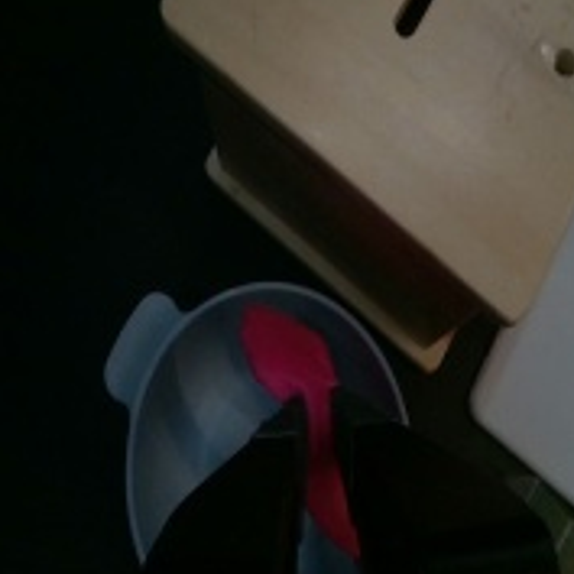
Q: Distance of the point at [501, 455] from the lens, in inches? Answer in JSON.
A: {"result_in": 10.4}
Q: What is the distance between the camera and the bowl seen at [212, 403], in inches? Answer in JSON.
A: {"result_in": 10.1}
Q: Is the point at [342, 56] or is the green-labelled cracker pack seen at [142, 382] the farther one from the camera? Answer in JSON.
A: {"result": null}
